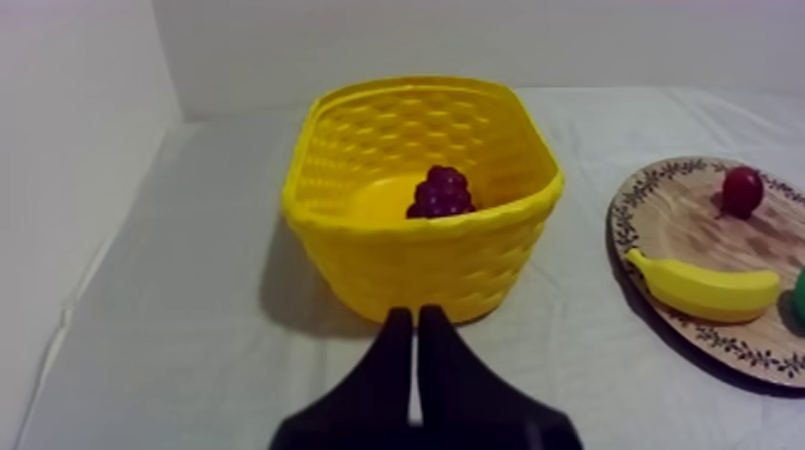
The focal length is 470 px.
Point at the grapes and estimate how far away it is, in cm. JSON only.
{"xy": [440, 192], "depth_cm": 38.1}
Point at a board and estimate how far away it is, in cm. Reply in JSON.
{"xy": [671, 204], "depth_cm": 43.3}
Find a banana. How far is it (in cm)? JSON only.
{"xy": [701, 287], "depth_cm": 29.7}
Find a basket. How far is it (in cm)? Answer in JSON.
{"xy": [421, 257], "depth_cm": 28.5}
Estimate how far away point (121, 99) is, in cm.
50.8
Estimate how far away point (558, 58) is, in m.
0.65
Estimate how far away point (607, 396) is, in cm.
28.6
